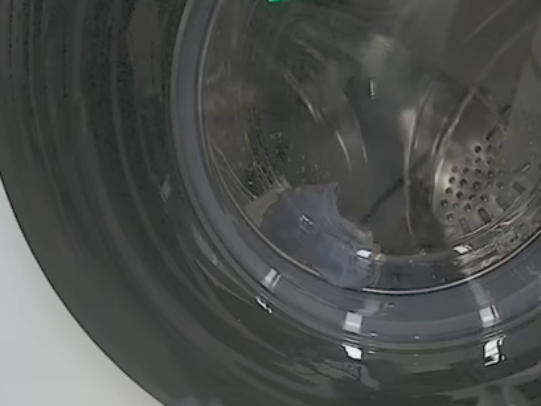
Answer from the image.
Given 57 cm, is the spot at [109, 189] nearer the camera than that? Yes.
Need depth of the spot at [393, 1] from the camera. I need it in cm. About 38.3 cm from the camera.
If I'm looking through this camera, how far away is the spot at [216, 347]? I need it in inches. I'd estimate 16.4 in.
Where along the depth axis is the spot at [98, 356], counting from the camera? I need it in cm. Roughly 44.6 cm from the viewpoint.
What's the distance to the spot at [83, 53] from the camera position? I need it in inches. About 14.5 in from the camera.
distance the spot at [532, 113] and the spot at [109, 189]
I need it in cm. ~25.9 cm
